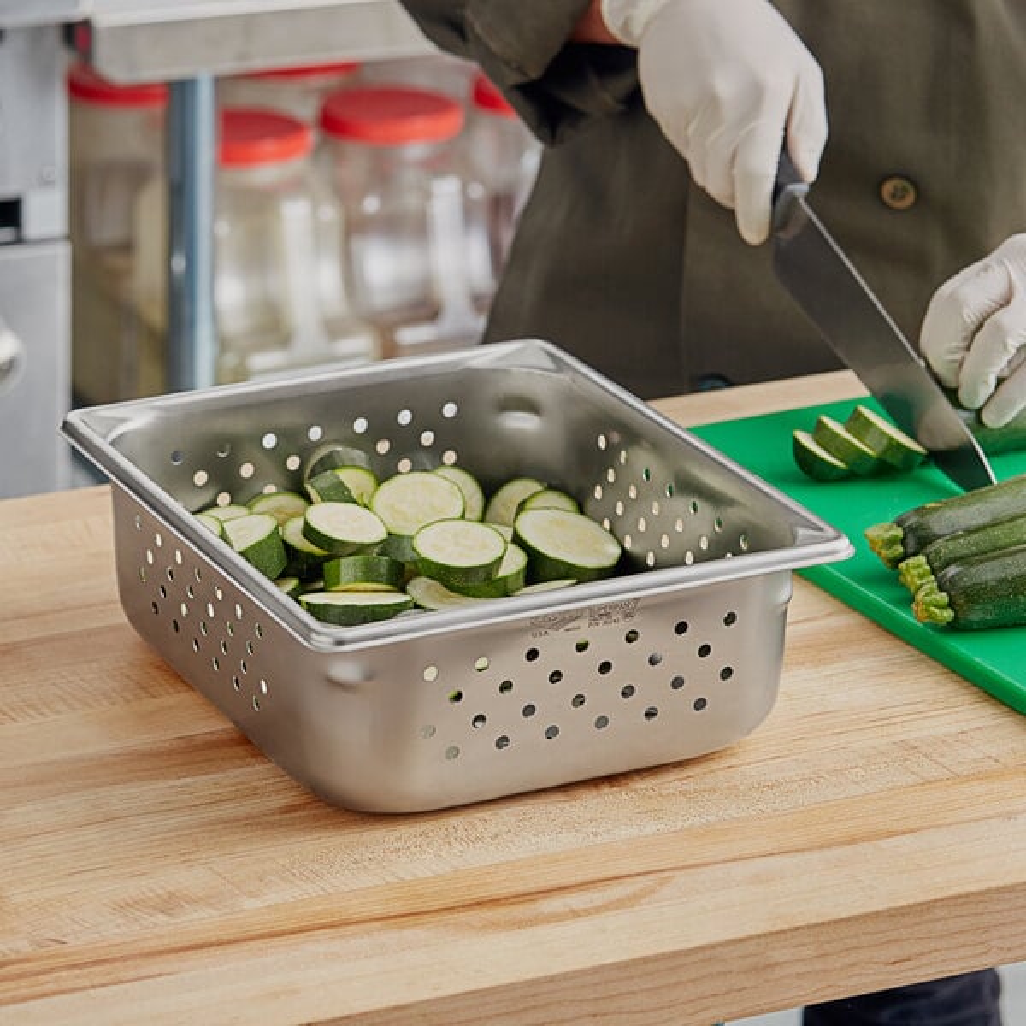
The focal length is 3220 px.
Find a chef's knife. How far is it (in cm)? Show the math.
Position in the image: (866, 334)
Edge pixels: (773, 187), (975, 484)
Size in the image = sqrt((975 - 773)^2 + (484 - 187)^2) = 359 px
Actual size ≈ 20.0 cm
Depth = focal length * actual size / size in the image = 3220 * 20.0 / 359 = 179.4 cm
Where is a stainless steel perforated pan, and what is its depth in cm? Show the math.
Position in the image: (486, 655)
Edge pixels: (117, 532), (780, 621)
Size in the image = sqrt((780 - 117)^2 + (621 - 532)^2) = 669 px
Actual size ≈ 31.3 cm
Depth = focal length * actual size / size in the image = 3220 * 31.3 / 669 = 150.7 cm
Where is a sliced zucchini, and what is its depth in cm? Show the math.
Position in the image: (354, 606)
Edge pixels: (303, 607), (412, 606)
Size in the image = sqrt((412 - 303)^2 + (607 - 606)^2) = 109 px
Actual size ≈ 5.0 cm
Depth = focal length * actual size / size in the image = 3220 * 5.0 / 109 = 147.7 cm
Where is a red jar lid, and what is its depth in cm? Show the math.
Position in the image: (390, 115)
Edge pixels: (322, 113), (462, 117)
Size in the image = sqrt((462 - 322)^2 + (117 - 113)^2) = 140 px
Actual size ≈ 12.6 cm
Depth = focal length * actual size / size in the image = 3220 * 12.6 / 140 = 289.8 cm
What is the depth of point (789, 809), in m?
1.496
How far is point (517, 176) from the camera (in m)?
3.106
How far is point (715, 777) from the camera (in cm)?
152.2
